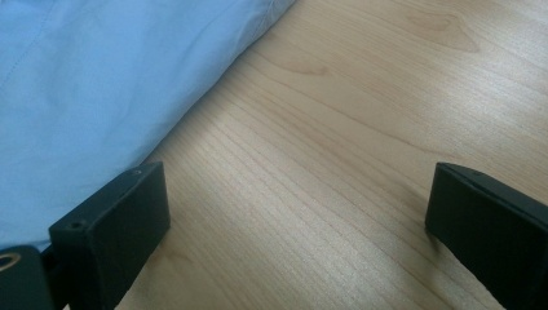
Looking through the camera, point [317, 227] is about 9.7 centimeters away.
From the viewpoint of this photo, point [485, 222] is 6.6 centimeters away.
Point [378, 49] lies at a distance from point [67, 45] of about 14.8 centimeters.
